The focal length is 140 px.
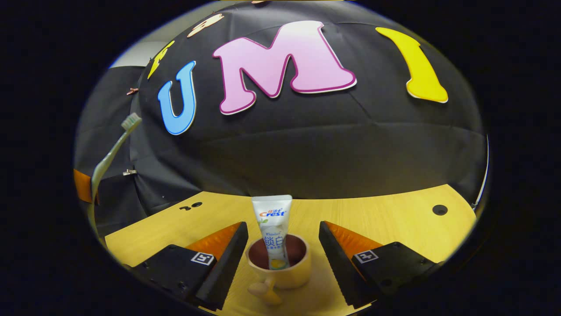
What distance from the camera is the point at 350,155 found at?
31.8 cm

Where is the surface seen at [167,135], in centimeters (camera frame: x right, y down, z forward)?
(-54.7, -14.4, 50.1)

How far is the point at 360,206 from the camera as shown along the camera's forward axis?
1.068 feet

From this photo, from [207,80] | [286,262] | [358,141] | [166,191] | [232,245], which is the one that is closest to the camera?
[232,245]

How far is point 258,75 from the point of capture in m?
0.289

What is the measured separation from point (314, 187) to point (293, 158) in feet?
0.397

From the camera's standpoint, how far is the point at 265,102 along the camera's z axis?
0.320 metres

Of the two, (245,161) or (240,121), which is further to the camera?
(245,161)

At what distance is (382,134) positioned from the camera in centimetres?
26.6

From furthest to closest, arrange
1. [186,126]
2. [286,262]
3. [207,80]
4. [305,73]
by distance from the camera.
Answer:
[186,126]
[207,80]
[305,73]
[286,262]

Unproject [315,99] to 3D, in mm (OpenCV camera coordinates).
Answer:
(77, -160, 284)

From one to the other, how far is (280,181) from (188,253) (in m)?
0.378

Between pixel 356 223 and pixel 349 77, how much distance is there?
0.376m

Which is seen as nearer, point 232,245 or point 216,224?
point 232,245

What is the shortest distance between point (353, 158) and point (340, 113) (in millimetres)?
130

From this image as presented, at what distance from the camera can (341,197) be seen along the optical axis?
0.392 metres

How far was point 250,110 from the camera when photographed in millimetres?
340

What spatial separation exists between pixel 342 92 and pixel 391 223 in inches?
13.84

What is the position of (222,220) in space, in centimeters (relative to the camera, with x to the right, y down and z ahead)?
(-18.4, 20.9, 37.8)

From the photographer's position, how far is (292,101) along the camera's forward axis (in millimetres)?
301

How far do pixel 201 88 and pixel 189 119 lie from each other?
136mm

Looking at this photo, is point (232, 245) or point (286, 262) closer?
point (232, 245)

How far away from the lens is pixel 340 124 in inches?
11.51
